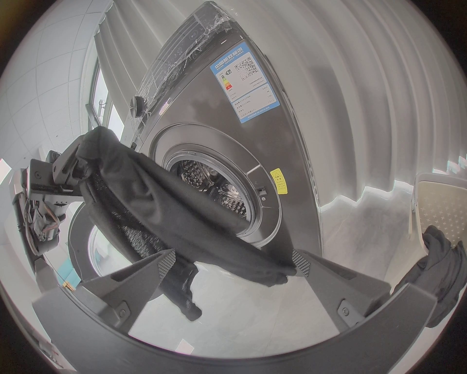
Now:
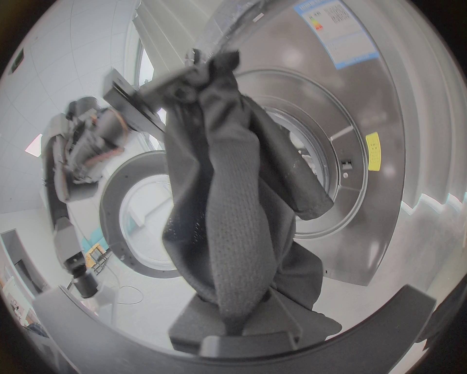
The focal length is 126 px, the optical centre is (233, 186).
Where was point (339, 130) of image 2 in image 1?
[251, 168]
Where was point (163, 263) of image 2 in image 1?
hidden
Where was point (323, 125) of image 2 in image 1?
[238, 165]
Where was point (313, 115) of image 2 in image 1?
[230, 157]
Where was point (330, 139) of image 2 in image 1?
[246, 174]
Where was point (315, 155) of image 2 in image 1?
[237, 186]
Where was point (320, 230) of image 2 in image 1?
[261, 239]
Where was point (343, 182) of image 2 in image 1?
[263, 204]
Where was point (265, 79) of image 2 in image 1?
[191, 130]
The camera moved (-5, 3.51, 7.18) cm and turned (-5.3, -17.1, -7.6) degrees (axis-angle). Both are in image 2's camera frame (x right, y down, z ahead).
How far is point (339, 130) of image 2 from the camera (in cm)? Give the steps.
Match in image 1: (251, 168)
Lens distortion: too large to triangulate
Depth ≈ 14.3 cm
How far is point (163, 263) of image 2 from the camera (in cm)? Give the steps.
Match in image 1: hidden, so can't triangulate
Depth ≈ 35.9 cm
